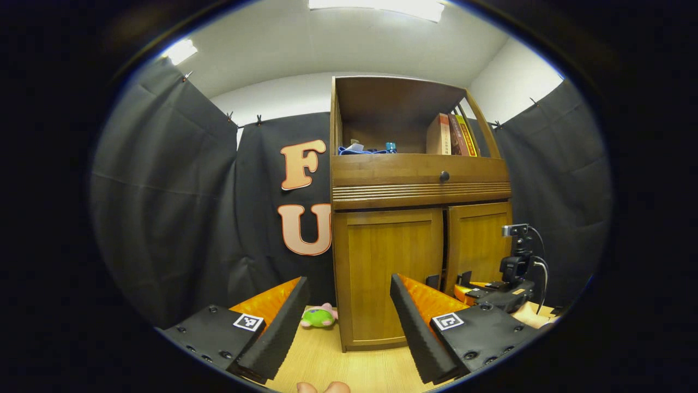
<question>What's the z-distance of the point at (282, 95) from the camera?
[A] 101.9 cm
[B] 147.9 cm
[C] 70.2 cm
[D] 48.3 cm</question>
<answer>B</answer>
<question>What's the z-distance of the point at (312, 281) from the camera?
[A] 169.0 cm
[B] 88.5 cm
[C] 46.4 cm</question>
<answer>B</answer>
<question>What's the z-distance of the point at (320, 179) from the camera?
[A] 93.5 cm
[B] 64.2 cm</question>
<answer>A</answer>
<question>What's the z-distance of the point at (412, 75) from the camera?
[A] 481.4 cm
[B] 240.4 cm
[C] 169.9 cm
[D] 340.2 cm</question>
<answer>C</answer>
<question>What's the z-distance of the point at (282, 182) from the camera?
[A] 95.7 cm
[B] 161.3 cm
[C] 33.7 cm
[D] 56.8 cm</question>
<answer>A</answer>
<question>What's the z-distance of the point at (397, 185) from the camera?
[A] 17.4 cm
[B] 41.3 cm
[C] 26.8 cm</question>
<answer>B</answer>
